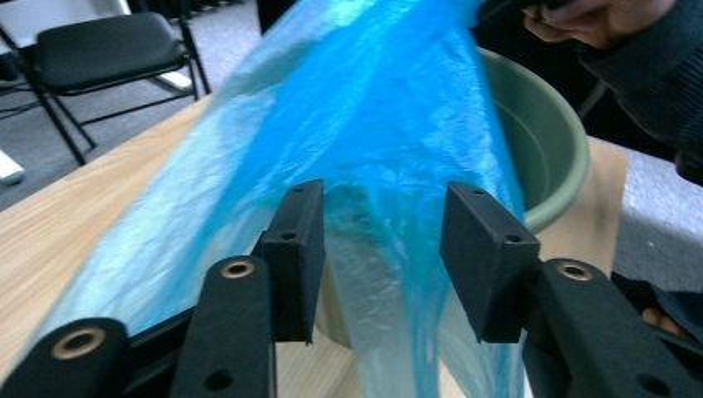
Q: What's the camera depth reading for point x=126, y=15 (centimetres)?
A: 118.2 cm.
Q: How far does the camera sit from point x=650, y=93 (centimetres)?
A: Point x=650, y=93 sits about 28.6 cm away.
Q: Point x=650, y=80 from point x=126, y=15, distance (centimetres)?
A: Just about 142.7 cm.
